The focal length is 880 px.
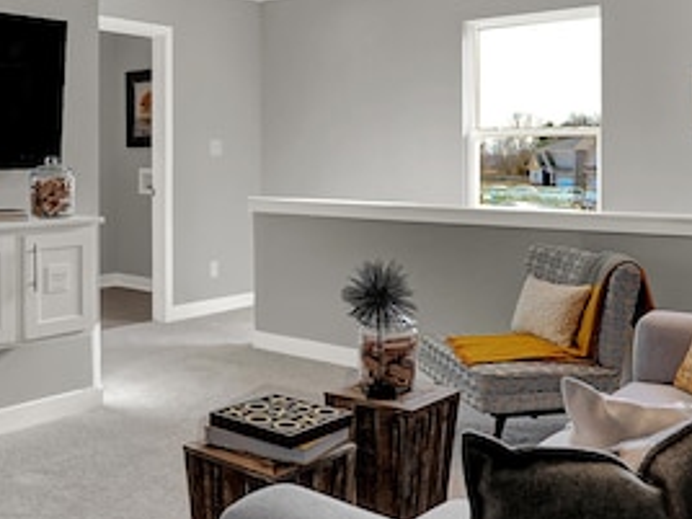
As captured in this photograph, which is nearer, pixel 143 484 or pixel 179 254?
pixel 143 484

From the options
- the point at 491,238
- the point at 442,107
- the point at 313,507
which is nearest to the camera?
the point at 313,507

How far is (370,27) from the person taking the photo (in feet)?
21.2

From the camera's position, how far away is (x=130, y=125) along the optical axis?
741 cm

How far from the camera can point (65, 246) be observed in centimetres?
356

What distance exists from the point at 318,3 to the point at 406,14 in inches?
30.2

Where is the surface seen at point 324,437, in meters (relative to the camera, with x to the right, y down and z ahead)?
(-0.06, 0.43, 2.23)

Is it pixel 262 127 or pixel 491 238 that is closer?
pixel 491 238

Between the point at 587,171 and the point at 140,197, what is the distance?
12.1 ft

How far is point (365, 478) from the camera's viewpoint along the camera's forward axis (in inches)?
104

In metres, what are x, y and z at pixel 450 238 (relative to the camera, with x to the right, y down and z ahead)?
(0.52, -0.12, 4.71)

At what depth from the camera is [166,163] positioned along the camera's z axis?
20.2ft

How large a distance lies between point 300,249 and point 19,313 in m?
2.17

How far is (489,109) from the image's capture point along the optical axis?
242 inches

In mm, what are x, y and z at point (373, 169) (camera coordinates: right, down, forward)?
(183, -680, 6571)

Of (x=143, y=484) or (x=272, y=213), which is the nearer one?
(x=143, y=484)

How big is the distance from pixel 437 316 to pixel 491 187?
1.68 meters

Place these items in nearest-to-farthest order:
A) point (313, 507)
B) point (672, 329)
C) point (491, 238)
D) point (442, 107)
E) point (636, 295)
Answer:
point (313, 507) < point (672, 329) < point (636, 295) < point (491, 238) < point (442, 107)

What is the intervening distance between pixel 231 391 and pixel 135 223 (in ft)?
11.4

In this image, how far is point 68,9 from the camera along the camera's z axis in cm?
382

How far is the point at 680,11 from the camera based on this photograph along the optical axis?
5.29 meters

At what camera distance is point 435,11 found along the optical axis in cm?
618

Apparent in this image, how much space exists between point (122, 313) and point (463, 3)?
10.9 feet
